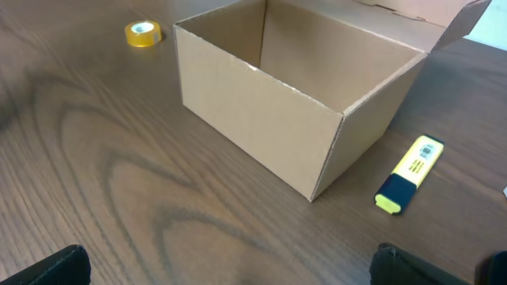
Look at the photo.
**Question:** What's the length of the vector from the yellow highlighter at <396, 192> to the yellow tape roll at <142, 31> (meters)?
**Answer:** 0.413 m

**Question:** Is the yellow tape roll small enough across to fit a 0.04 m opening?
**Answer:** no

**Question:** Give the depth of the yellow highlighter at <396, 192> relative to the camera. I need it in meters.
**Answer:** 0.254 m

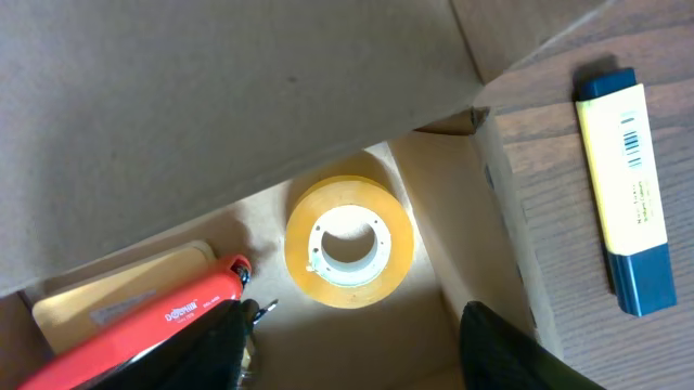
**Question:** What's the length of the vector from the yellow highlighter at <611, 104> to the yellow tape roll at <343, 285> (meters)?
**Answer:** 0.138 m

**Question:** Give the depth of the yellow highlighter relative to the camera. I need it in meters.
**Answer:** 0.148 m

